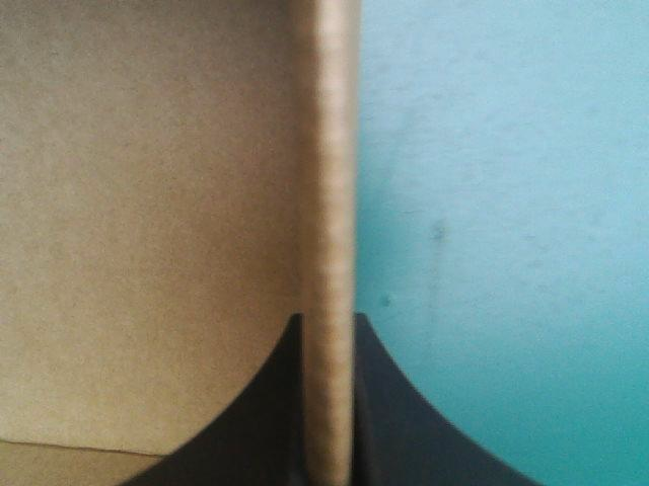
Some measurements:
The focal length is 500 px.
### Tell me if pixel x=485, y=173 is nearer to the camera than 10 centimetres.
No

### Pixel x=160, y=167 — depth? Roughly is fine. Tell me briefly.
Relative to the camera, pixel x=160, y=167 sits at a depth of 16 centimetres.

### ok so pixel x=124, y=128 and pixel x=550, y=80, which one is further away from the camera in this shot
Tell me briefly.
Checking pixel x=124, y=128 against pixel x=550, y=80, the farther from the camera turns out to be pixel x=550, y=80.

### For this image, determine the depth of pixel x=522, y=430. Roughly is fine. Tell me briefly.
From the lens, pixel x=522, y=430 is about 23 centimetres away.

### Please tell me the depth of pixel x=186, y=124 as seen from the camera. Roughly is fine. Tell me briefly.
Relative to the camera, pixel x=186, y=124 sits at a depth of 15 centimetres.

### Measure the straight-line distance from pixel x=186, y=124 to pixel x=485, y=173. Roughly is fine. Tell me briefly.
A string stretched from pixel x=186, y=124 to pixel x=485, y=173 would measure 13 centimetres.

